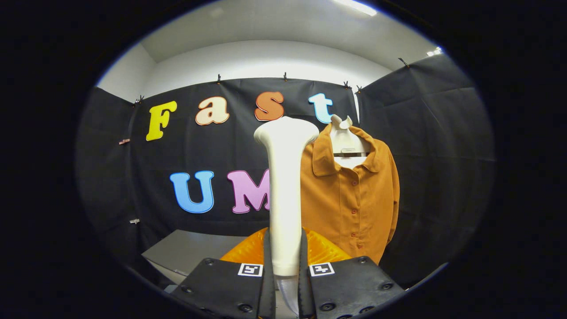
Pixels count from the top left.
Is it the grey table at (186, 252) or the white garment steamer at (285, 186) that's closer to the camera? the white garment steamer
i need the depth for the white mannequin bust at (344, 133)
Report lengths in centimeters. approximately 42.0 cm
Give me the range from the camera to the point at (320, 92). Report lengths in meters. approximately 1.035 m
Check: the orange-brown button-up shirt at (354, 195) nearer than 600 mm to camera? yes
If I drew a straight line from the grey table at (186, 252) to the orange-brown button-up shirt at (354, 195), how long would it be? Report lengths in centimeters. approximately 59.9 cm
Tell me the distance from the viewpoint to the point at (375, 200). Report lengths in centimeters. approximately 38.8 cm
